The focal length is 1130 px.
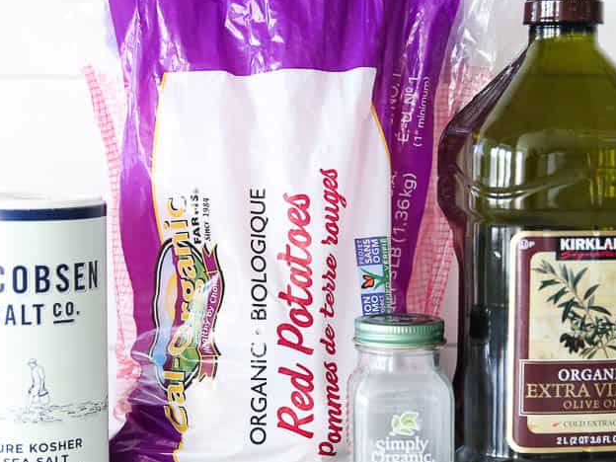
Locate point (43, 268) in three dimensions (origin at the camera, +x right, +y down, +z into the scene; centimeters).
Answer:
(-16, 2, 69)

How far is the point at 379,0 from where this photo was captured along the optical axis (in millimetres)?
821

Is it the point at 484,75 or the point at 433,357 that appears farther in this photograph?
the point at 484,75

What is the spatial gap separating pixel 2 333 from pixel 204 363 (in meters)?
0.16

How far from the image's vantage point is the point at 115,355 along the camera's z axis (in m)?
0.86

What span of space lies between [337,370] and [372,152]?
0.52 feet

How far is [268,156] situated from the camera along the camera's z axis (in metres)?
0.80

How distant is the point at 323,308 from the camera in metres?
0.81

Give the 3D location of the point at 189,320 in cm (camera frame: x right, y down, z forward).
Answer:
(-9, 6, 81)

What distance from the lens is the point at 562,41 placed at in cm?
75

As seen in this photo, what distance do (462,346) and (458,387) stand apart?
3cm

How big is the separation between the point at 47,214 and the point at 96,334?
0.29 ft

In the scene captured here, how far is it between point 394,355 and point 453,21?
0.28 m

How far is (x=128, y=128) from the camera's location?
2.67 ft

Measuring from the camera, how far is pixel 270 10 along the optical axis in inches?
31.9

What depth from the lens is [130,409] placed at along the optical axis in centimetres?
83

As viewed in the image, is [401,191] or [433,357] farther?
[401,191]

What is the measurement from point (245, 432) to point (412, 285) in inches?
6.7

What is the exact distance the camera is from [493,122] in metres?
0.73

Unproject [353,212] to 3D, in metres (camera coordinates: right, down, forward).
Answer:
(0.03, -0.01, 0.81)
